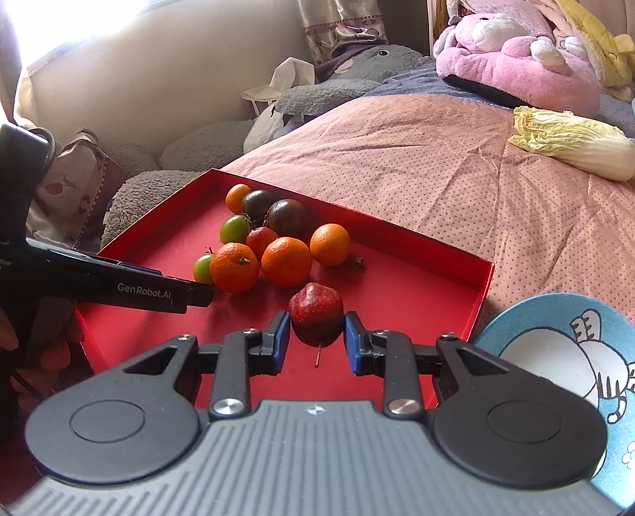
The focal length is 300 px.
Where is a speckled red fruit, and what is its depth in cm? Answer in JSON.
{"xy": [316, 313], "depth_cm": 13.0}
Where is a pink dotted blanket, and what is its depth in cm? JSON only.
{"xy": [416, 158], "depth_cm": 34.2}
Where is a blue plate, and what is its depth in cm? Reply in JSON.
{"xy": [556, 357], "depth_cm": 15.4}
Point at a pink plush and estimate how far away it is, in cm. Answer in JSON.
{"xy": [516, 59], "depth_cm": 35.4}
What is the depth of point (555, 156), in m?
0.299
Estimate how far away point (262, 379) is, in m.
0.188
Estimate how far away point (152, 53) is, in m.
0.849
